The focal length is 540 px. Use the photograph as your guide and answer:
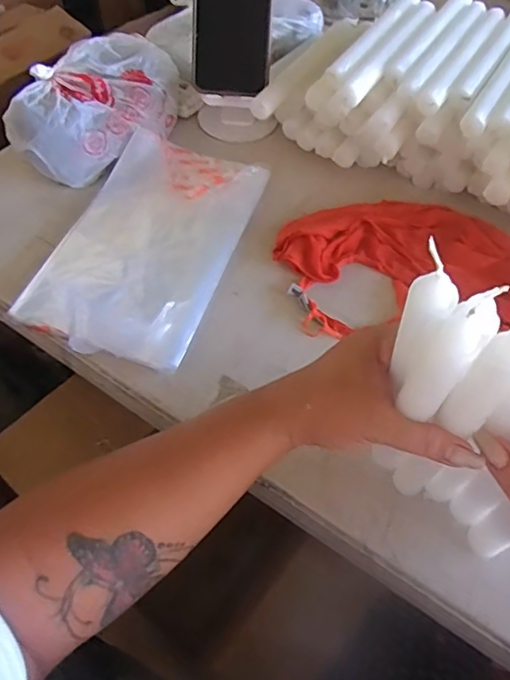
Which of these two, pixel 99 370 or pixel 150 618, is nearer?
pixel 99 370

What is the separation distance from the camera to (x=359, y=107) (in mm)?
521

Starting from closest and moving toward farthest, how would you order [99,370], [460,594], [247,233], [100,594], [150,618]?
[100,594], [460,594], [99,370], [247,233], [150,618]

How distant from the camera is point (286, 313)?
19.18 inches

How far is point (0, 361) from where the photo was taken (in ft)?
3.731

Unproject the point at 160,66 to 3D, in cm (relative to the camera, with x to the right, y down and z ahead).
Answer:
(-10.5, -30.4, 58.5)

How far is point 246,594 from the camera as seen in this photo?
0.889 m

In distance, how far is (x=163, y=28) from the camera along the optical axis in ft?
2.275

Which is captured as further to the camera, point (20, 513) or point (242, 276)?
point (242, 276)

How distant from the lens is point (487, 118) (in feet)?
1.514

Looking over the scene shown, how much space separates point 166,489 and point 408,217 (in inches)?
14.33

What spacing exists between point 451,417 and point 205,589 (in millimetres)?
707

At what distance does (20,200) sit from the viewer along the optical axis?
0.567m

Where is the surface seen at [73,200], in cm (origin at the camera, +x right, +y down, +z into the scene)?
(-19.2, -14.8, 56.9)

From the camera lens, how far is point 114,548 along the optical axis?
1.015 ft

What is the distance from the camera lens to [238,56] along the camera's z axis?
56.1 cm

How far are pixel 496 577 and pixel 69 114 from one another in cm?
55.4

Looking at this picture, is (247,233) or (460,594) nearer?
(460,594)

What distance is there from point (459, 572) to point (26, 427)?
1.873ft

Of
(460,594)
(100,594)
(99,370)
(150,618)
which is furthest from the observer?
(150,618)

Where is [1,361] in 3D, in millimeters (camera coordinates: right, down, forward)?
(-521, 43, 1131)

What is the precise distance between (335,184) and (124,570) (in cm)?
44.4

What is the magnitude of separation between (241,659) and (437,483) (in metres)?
0.442
